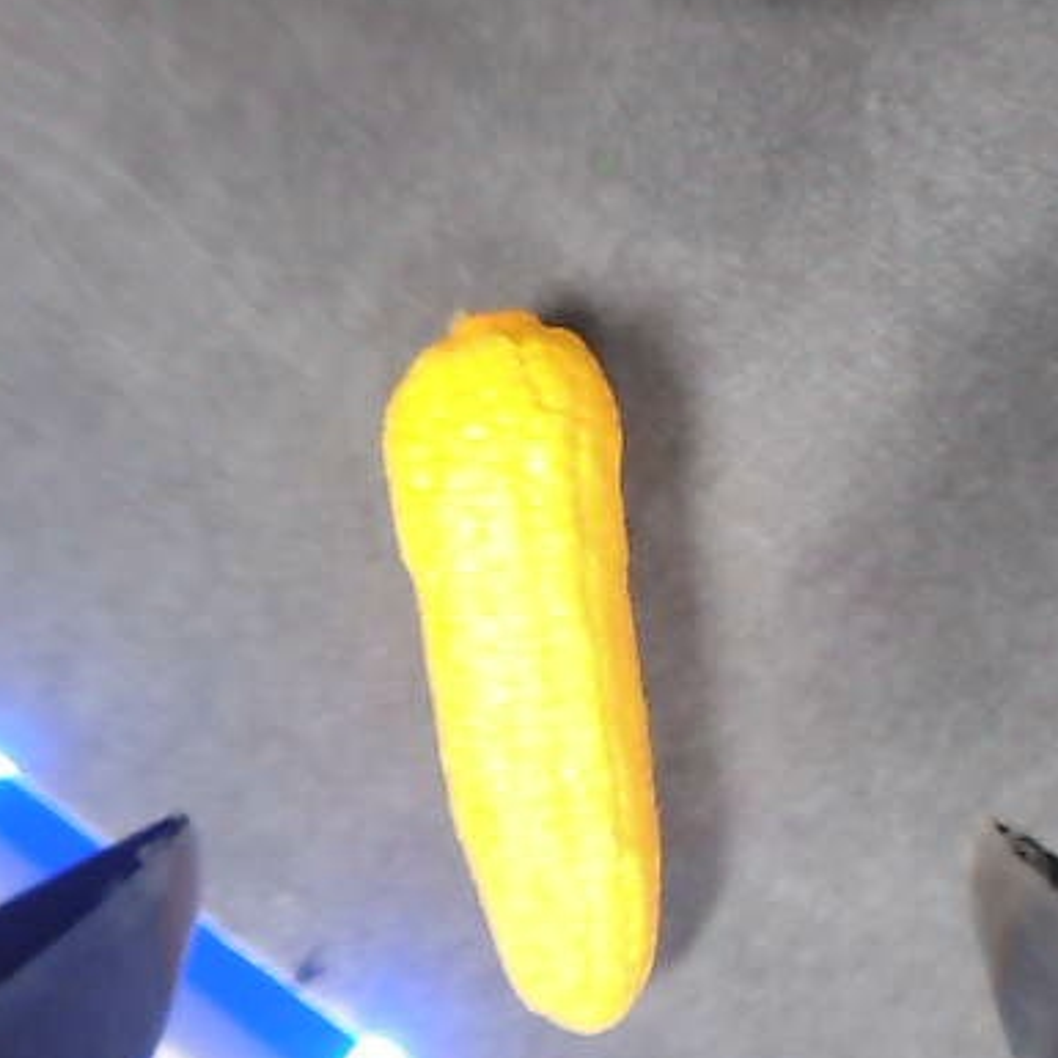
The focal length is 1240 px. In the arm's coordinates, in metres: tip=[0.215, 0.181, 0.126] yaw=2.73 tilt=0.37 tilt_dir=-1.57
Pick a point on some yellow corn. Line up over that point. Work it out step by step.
Yellow corn: at (504, 430)
Going straight down, the gripper lands at: (693, 722)
Gap right in the picture: about -0.031 m
Gap up in the picture: about 0.055 m
Picture right, in the arm's axes = (cos(yaw), sin(yaw)) = (cos(2.73), sin(2.73)) = (-0.916, 0.400)
Picture up, in the arm's axes = (-sin(yaw), cos(yaw)) = (-0.400, -0.916)
Move = gap right * picture right + gap up * picture up = -0.031 * (-0.916, 0.400) + 0.055 * (-0.400, -0.916) = (0.006, -0.063) m
New position = tip + move = (0.215, 0.181) + (0.006, -0.063) = (0.221, 0.118) m
Distance to move = sqrt(0.006^2 + (-0.063)^2) = 0.063 m
Lined up before the move (within 0.02 m)? 0.063 >= 0.02, so no
